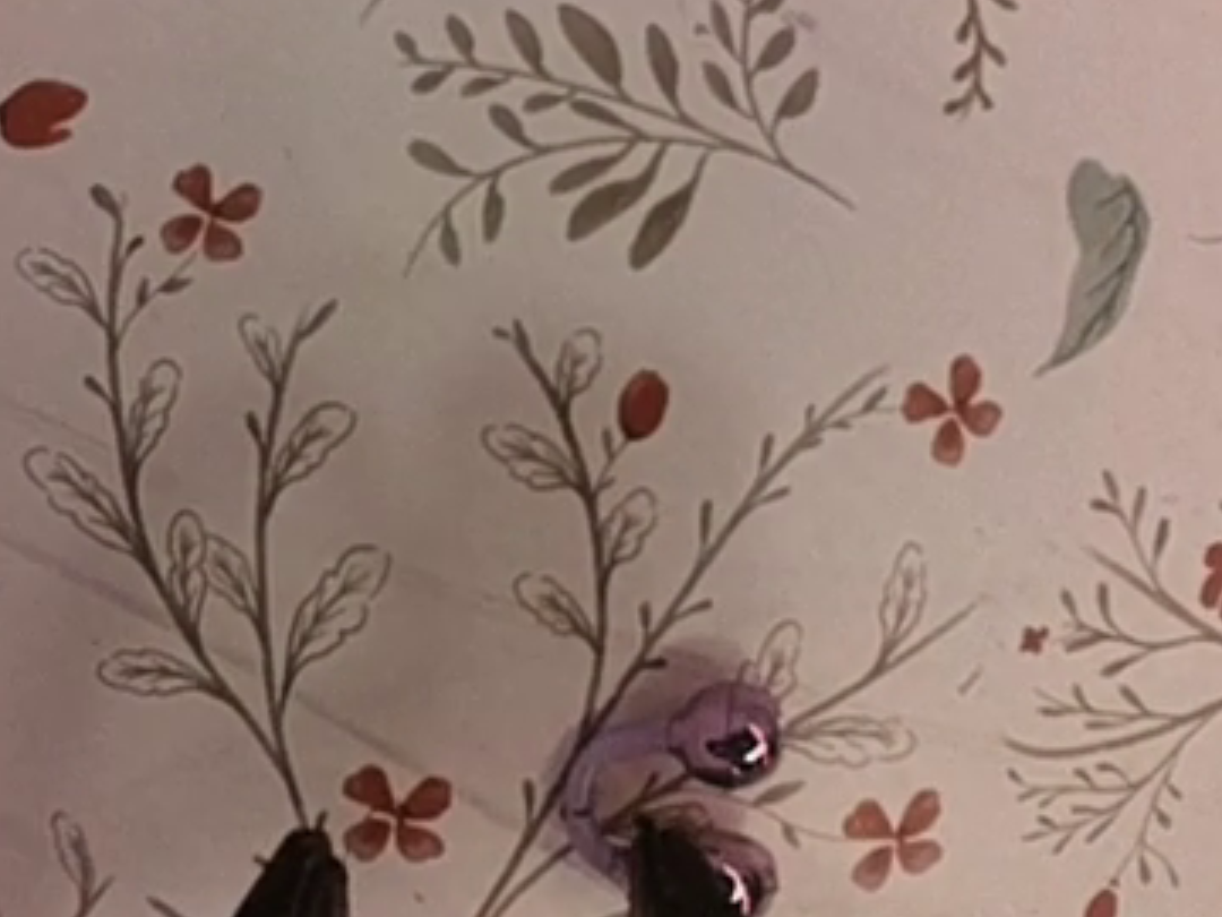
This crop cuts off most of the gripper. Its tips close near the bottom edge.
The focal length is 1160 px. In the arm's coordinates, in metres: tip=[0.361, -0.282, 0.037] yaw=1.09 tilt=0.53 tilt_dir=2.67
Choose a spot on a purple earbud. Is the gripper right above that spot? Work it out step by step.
Purple earbud: at (724, 731)
Going straight down, the gripper lands at: (491, 752)
Offset right in the image ≈ 0.028 m
Offset up in the image ≈ 0.002 m
Image right, in the arm's axes = (cos(yaw), sin(yaw)) = (cos(1.09), sin(1.09)) = (0.462, 0.887)
Image up, in the arm's axes = (-sin(yaw), cos(yaw)) = (-0.887, 0.462)
Move = offset right * image right + offset up * image up = 0.028 * (0.462, 0.887) + 0.002 * (-0.887, 0.462) = (0.011, 0.026) m
New position = tip + move = (0.361, -0.282) + (0.011, 0.026) = (0.372, -0.256) m
Distance to move = sqrt(0.011^2 + 0.026^2) = 0.028 m
Lined up (within 0.02 m)? 0.028 >= 0.02, so no
